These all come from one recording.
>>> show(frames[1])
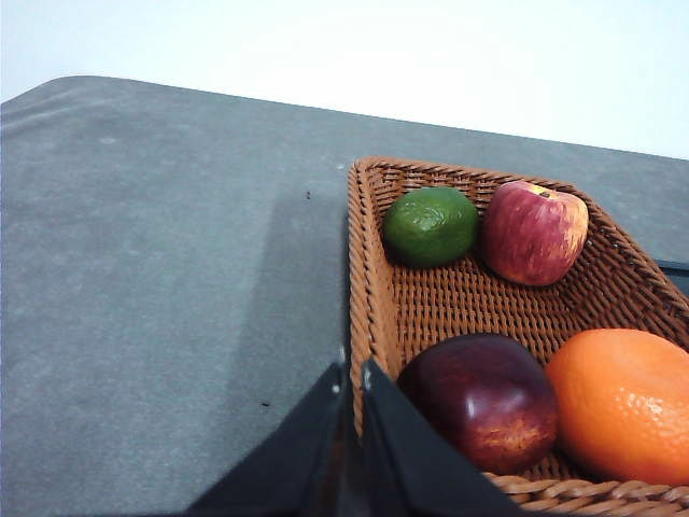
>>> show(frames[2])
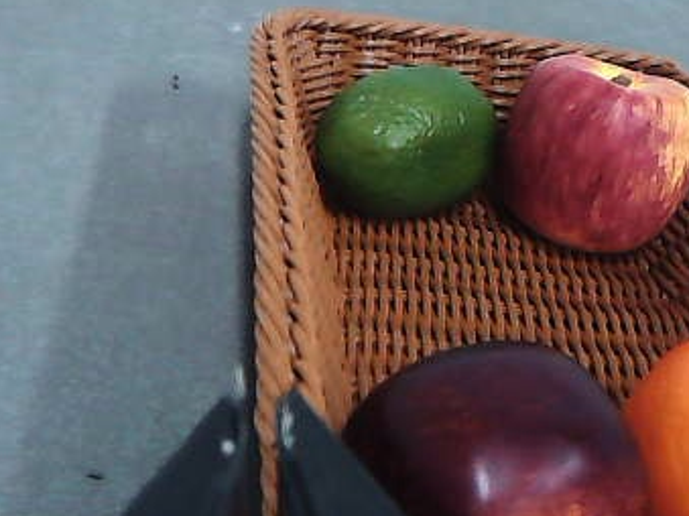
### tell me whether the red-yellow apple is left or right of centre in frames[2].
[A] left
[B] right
B

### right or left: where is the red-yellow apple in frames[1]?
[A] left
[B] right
B

